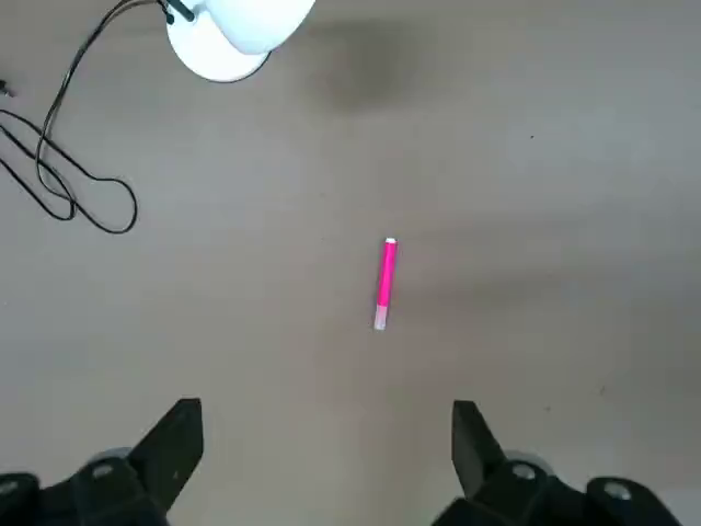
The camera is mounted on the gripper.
* **lateral correction for the pink marker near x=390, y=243:** right by 5 cm
* **hand-cam up/down offset from the gripper axis to the pink marker:** up by 3 cm
* **remaining end effector advance to the pink marker:** 44 cm
